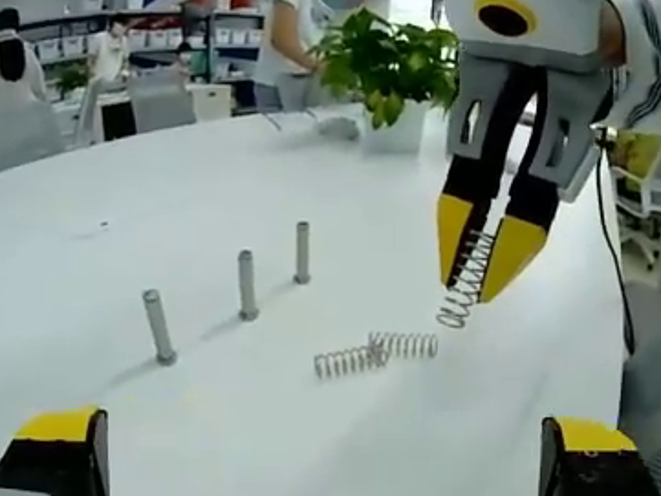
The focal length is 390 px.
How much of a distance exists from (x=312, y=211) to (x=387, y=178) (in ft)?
0.70

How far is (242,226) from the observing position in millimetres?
478

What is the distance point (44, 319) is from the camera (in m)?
0.28

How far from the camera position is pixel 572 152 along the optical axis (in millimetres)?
154

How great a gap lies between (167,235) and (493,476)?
0.42 m

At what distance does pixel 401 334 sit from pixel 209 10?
4.79 metres

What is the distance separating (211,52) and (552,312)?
187.50 inches

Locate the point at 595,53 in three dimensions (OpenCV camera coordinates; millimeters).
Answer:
(121, -88, 129)

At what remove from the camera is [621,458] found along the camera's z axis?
66mm

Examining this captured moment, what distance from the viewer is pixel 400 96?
2.596 ft

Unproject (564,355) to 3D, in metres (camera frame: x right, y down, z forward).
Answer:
(0.198, 0.092, 0.276)

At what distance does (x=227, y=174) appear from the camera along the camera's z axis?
669 mm

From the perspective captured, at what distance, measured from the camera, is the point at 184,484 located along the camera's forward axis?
174mm

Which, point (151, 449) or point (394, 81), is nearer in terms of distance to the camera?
point (151, 449)

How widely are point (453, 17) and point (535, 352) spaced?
0.26 metres

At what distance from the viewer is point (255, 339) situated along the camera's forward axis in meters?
0.29

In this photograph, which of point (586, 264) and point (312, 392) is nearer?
point (312, 392)

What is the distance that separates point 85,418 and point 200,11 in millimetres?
4852

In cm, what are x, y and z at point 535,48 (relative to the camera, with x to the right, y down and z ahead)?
(9.6, -9.3, 14.5)

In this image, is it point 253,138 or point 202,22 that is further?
point 202,22

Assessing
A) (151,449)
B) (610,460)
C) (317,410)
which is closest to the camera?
(610,460)

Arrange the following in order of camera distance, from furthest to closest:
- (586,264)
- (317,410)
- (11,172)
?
1. (11,172)
2. (586,264)
3. (317,410)

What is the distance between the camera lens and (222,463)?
0.624 feet
